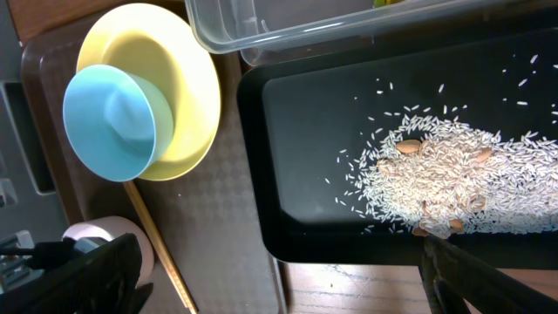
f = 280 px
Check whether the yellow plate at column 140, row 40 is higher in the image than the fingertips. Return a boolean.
True
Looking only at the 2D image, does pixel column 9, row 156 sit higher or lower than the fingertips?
Higher
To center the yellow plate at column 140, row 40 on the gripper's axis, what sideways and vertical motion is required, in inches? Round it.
Left: 6 inches and up: 2 inches
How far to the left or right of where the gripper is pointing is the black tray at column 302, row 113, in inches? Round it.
Right: 1 inch
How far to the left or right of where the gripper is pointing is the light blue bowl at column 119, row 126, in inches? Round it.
Left: 8 inches
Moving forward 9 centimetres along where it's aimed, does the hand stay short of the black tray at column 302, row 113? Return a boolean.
True
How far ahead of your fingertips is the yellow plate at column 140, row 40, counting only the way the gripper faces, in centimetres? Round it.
26 centimetres
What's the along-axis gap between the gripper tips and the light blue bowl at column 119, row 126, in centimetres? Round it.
25 centimetres
